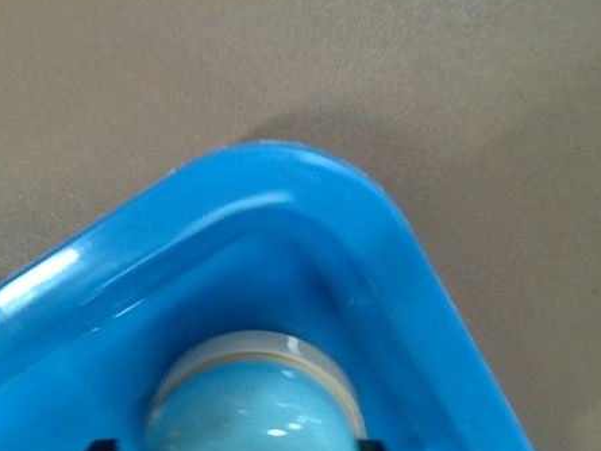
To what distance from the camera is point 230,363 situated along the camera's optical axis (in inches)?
5.34

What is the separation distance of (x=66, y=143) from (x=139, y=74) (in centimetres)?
2.8

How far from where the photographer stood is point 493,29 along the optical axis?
0.142 m

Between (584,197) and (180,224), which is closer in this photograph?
(180,224)

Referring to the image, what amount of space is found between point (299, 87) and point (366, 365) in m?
0.081

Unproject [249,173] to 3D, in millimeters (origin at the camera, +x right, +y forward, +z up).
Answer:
(-11, 113, 11)

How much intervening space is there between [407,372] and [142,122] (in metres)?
0.097

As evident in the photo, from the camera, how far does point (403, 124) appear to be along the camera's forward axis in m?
0.145

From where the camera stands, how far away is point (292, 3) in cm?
13.9

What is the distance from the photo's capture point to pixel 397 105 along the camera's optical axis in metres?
0.145

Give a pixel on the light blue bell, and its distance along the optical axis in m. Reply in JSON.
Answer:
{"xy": [251, 447], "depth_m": 0.122}

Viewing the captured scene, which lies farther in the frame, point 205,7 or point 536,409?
point 536,409

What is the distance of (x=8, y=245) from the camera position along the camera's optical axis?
146mm

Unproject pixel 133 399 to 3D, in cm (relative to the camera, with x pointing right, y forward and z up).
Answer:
(-5.2, 15.4, -5.3)

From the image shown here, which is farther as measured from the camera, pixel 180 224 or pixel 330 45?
pixel 330 45

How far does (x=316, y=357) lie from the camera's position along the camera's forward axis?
0.474 feet

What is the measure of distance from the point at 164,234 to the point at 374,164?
6.3 centimetres

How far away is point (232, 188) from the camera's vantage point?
0.373ft
